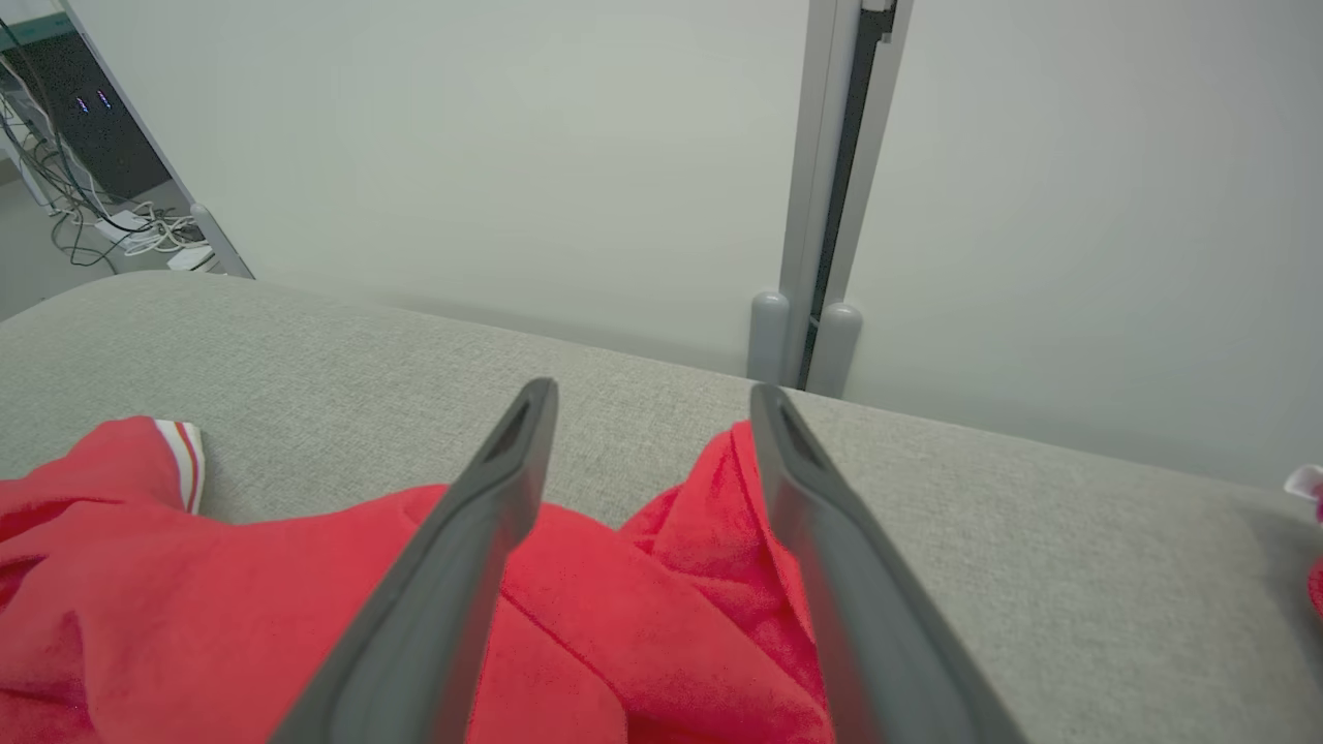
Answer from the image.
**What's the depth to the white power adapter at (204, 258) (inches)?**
About 45.4 inches.

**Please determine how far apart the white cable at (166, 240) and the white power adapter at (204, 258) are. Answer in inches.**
I'd say 12.0 inches.

